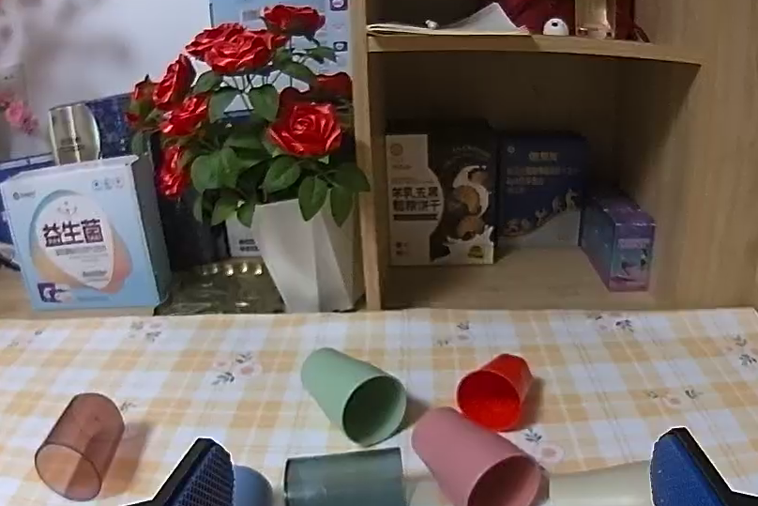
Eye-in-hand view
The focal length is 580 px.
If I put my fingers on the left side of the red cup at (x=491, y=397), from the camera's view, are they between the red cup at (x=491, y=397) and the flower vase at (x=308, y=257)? yes
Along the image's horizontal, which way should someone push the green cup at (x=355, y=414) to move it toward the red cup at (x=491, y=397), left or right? right
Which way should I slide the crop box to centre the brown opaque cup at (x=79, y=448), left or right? left
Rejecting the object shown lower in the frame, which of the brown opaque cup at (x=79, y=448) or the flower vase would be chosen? the flower vase
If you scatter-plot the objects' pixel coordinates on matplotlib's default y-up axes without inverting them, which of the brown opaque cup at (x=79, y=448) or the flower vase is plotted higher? the brown opaque cup
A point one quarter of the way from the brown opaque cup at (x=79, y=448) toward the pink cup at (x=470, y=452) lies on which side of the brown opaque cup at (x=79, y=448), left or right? right
